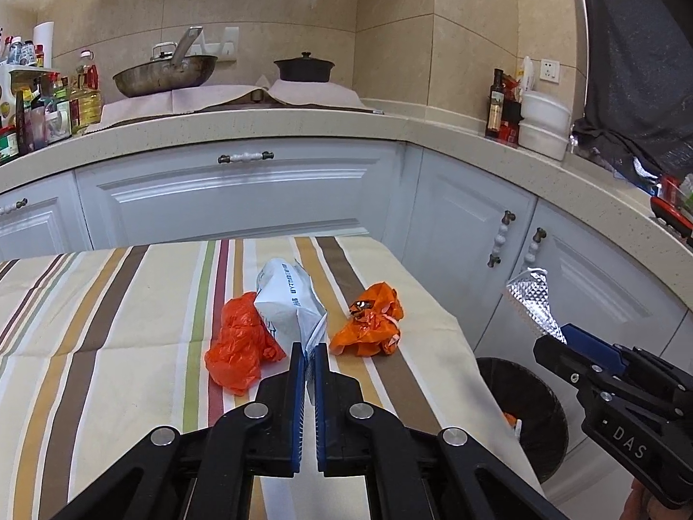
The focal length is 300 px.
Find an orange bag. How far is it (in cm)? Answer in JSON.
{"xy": [372, 328], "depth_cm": 24.0}
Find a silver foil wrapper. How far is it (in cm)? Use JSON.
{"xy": [528, 291], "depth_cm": 15.5}
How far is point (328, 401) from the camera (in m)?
0.087
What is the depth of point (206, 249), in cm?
40.6
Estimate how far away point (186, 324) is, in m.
0.278
